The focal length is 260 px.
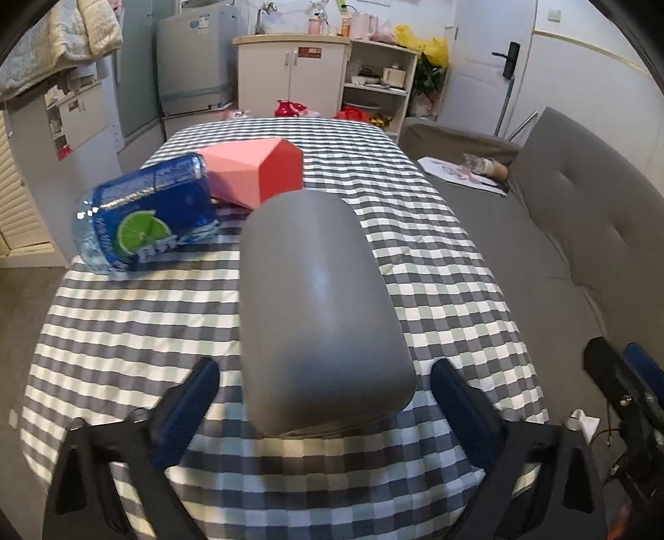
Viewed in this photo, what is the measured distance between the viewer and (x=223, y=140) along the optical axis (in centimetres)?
34.8

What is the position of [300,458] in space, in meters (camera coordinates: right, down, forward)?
(-0.014, 0.091, 0.102)

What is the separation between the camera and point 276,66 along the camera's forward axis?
1.322 metres

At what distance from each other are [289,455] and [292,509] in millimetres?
29

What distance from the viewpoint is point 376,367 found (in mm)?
80

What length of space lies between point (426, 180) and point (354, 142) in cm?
13.7

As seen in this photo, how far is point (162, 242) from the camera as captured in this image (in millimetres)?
156

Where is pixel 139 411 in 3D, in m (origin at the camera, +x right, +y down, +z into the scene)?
(-0.063, 0.046, 0.059)

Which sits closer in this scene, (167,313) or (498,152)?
(167,313)

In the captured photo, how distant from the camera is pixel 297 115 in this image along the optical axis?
1.327m

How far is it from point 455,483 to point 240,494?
0.366 feet

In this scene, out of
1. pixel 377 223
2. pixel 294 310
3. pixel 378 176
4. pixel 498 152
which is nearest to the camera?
pixel 294 310

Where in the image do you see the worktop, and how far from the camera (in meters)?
(441, 267), 0.200 meters

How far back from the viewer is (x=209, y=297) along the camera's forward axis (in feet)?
0.527

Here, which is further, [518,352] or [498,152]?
[498,152]

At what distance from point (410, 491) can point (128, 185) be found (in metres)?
0.252

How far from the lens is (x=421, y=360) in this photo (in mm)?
145

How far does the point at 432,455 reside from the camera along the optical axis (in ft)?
0.348
